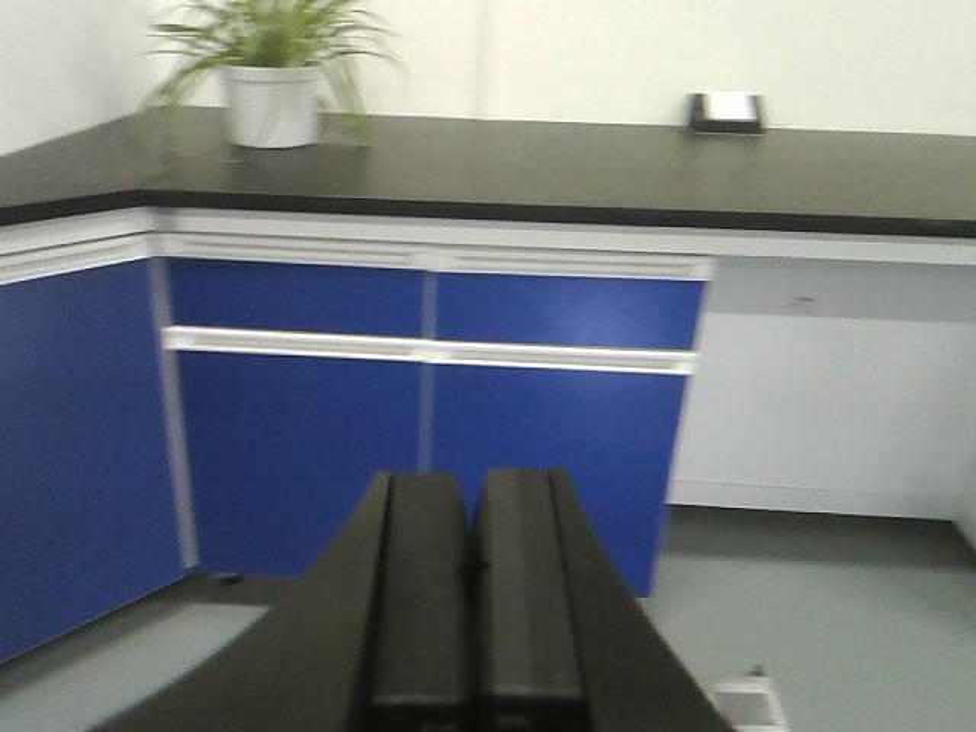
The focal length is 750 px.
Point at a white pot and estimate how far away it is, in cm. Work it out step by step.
Location: (275, 77)
Opposite edges: (226, 108), (317, 108)
Size in pixels = 317 - 226 = 91 px
Real size ≈ 15.4 cm
Distance = focal length · real size / size in pixels = 750 · 15.4 / 91 = 126.9 cm
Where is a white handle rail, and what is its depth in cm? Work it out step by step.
Location: (429, 351)
Opposite edges: (165, 338), (695, 364)
Size in pixels = √((695 - 165)² + (364 - 338)²) = 531 px
Real size ≈ 78.2 cm
Distance = focal length · real size / size in pixels = 750 · 78.2 / 531 = 110.5 cm
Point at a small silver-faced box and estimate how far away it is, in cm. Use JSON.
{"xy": [725, 110], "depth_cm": 158.0}
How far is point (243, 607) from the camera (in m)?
1.355
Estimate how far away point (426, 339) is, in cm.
111.0
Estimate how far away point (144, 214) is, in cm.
102.7
